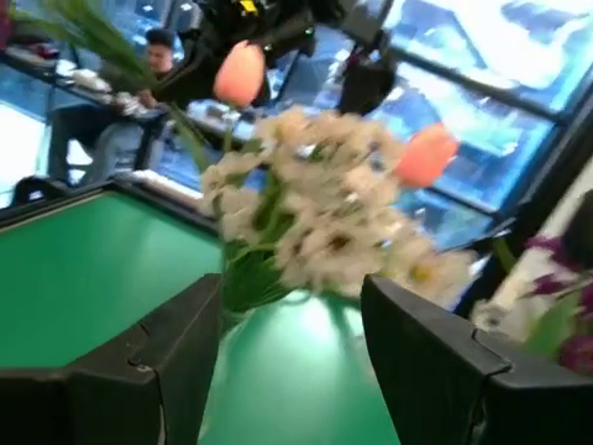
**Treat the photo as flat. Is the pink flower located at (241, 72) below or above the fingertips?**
Above

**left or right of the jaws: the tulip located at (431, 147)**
Right

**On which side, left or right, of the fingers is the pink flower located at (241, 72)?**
Left

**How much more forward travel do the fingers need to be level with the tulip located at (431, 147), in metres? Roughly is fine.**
0.18 metres

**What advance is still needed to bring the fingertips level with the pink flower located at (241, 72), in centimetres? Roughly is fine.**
23 centimetres

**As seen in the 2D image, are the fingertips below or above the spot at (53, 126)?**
Below

